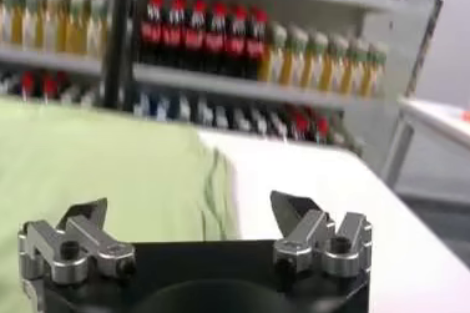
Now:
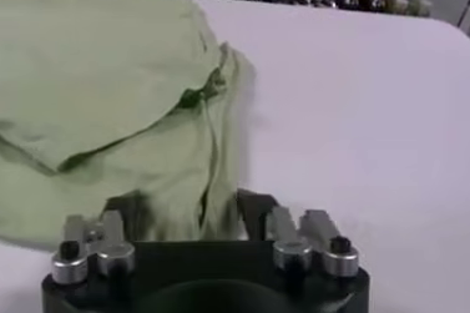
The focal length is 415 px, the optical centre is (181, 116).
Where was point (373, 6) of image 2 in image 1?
[317, 140]
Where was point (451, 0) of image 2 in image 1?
[379, 140]
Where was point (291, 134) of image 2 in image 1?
[235, 211]
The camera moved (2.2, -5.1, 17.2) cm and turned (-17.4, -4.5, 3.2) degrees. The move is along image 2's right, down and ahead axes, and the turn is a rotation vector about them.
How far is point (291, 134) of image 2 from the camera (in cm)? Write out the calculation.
Match in image 1: (235, 211)
Lens distortion: small
Corrected for the turn = (235, 211) rotated by (17.4, 4.5, -3.2) degrees = (269, 80)
Parallax in y = 80 - 134 = -54 px
Pixels from centre = 80 - 116 = -36 px
Depth = (focal length * move down - pixels from centre * move ahead) / parallax = (415 * (-5.1) - (-36) * 17.2) / (-54) = (-2116.5 - (-619.2)) / (-54) = -1497.3 / (-54) = 27.7 cm
